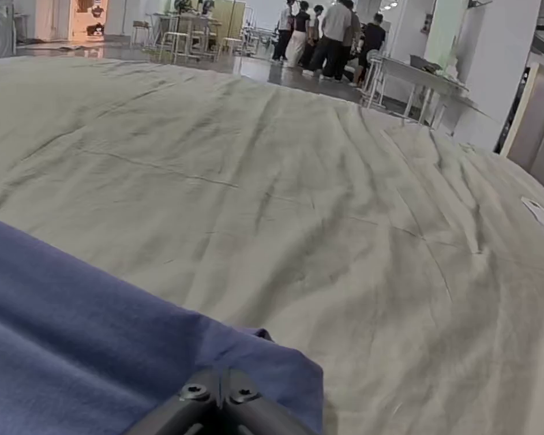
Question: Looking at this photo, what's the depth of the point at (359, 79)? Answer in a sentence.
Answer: In this image, the depth of the point at (359, 79) is roughly 6178 millimeters.

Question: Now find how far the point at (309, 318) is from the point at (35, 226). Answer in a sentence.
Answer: The point at (35, 226) and the point at (309, 318) sit about 227 millimeters from each other.

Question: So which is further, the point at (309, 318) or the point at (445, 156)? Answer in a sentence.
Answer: Comparing the point at (309, 318) with the point at (445, 156), the object at greater depth is the point at (445, 156).

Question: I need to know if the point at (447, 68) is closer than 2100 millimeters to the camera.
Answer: no

